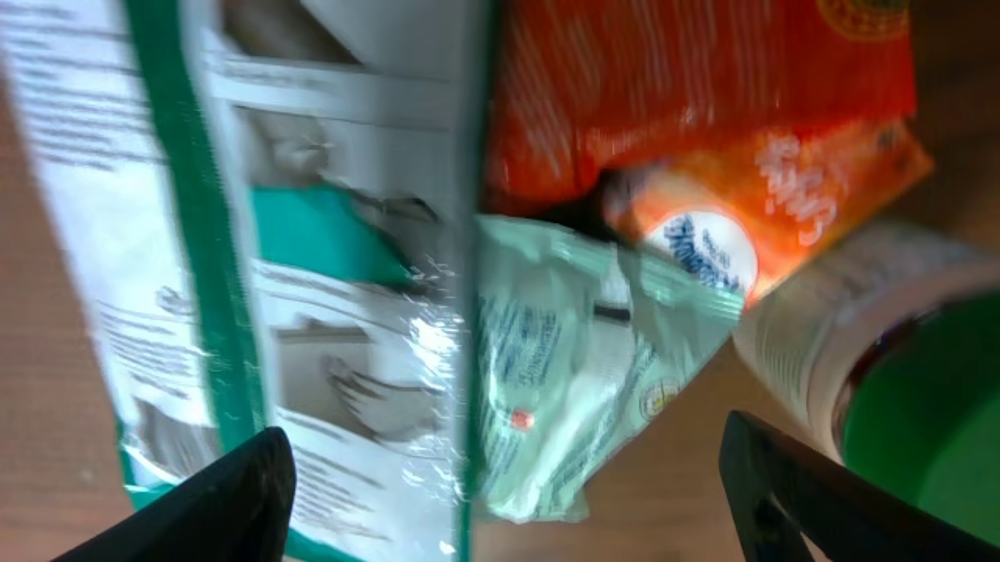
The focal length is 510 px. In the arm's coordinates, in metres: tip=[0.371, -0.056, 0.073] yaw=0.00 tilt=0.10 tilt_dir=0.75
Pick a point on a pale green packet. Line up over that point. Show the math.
Pale green packet: pixel (605, 327)
Spot straight below the gripper: (485, 357)
Offset right in the image ≈ 0.032 m
Offset up in the image ≈ 0.008 m
Image right, in the arm's axes = (cos(yaw), sin(yaw)) = (cos(0.00), sin(0.00)) = (1.000, 0.000)
Image up, in the arm's axes = (-sin(yaw), cos(yaw)) = (0.000, 1.000)
Move = offset right × image right + offset up × image up = 0.032 × (1.000, 0.000) + 0.008 × (0.000, 1.000) = (0.032, 0.008) m
New position = tip + move = (0.371, -0.056) + (0.032, 0.008) = (0.403, -0.048) m
Distance to move = √(0.032² + 0.008²) = 0.033 m
Lined up to begin with (within 0.02 m)? 0.033 ≥ 0.02, so no
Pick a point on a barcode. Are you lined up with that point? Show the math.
Barcode: pixel (178, 444)
Spot straight below the gripper: (485, 357)
Offset right in the image ≈ -0.102 m
Offset up in the image ≈ -0.046 m
Image right, in the arm's axes = (cos(yaw), sin(yaw)) = (cos(0.00), sin(0.00)) = (1.000, 0.000)
Image up, in the arm's axes = (-sin(yaw), cos(yaw)) = (0.000, 1.000)
Move = offset right × image right + offset up × image up = -0.102 × (1.000, 0.000) + (-0.046) × (0.000, 1.000) = (-0.102, -0.046) m
New position = tip + move = (0.371, -0.056) + (-0.102, -0.046) = (0.269, -0.102) m
Distance to move = √((-0.102)² + (-0.046)²) = 0.112 m
Lined up (within 0.02 m)? 0.112 ≥ 0.02, so no
